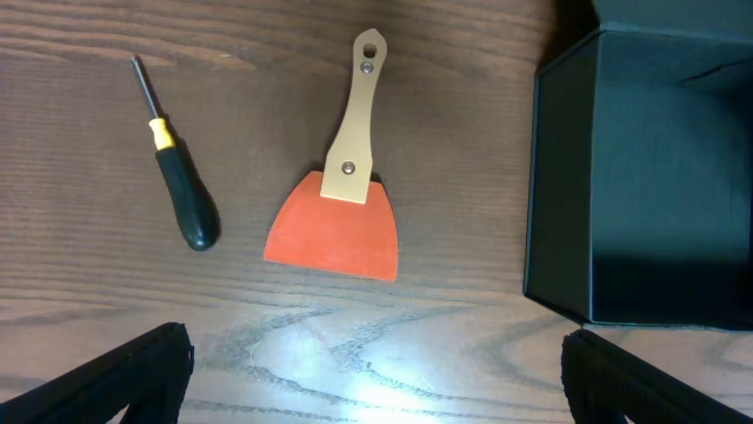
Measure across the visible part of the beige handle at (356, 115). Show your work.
Physical size: about 12.6 cm
Opposite edges: (342, 199), (372, 29)
Size in the image = sqrt((372 - 342)^2 + (199 - 29)^2) = 173 px
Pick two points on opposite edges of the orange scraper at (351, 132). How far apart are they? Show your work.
Physical size: about 17.8 cm
Opposite edges: (329, 270), (369, 29)
Size in the image = sqrt((369 - 329)^2 + (270 - 29)^2) = 244 px
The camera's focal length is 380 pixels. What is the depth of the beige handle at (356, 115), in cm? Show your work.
Depth = focal length * physical size / size in the image = 380 * 12.6 / 173 = 27.7 cm
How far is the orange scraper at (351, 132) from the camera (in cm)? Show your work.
Depth = focal length * physical size / size in the image = 380 * 17.8 / 244 = 27.7 cm
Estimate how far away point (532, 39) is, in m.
0.306
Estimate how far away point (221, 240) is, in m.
0.285
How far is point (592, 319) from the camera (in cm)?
22.8
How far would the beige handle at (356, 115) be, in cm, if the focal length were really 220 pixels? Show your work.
Depth = focal length * physical size / size in the image = 220 * 12.6 / 173 = 16.0 cm
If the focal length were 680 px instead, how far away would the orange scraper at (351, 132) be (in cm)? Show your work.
Depth = focal length * physical size / size in the image = 680 * 17.8 / 244 = 49.6 cm
